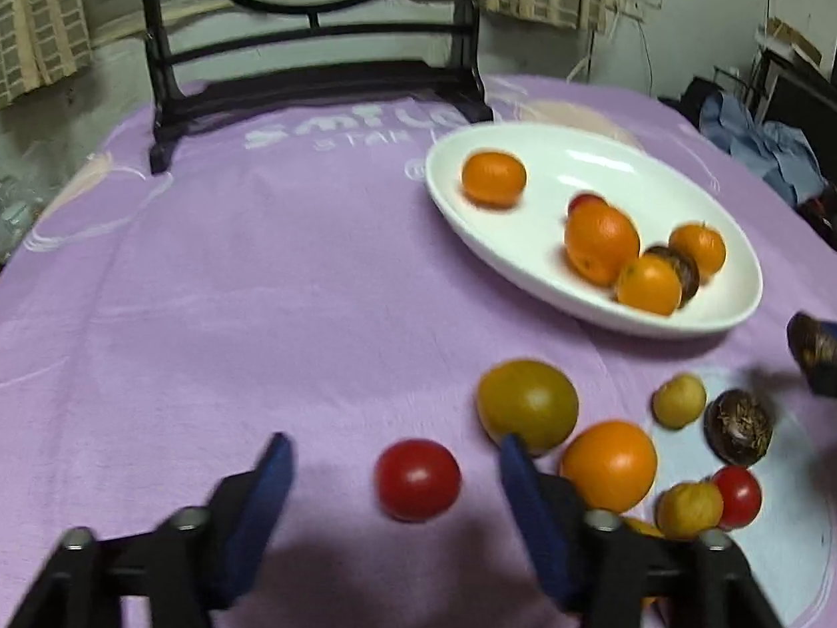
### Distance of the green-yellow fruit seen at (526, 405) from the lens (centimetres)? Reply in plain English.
From where the picture was taken, the green-yellow fruit seen at (526, 405) is about 13.8 centimetres away.

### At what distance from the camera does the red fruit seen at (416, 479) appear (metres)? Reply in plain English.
The range from the camera to the red fruit seen at (416, 479) is 0.126 metres.

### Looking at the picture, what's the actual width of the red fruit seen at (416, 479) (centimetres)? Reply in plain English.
The breadth of the red fruit seen at (416, 479) is about 3.0 centimetres.

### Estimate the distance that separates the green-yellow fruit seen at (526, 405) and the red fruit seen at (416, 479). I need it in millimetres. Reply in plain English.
As the crow flies, the green-yellow fruit seen at (526, 405) to the red fruit seen at (416, 479) is 46 millimetres.

